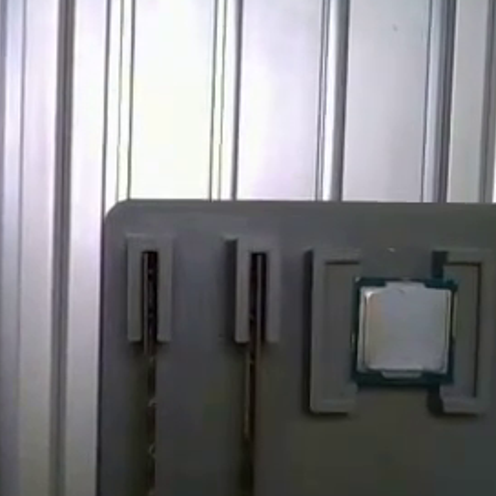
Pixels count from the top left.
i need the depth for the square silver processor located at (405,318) 25 cm
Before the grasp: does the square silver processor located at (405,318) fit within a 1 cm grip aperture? no
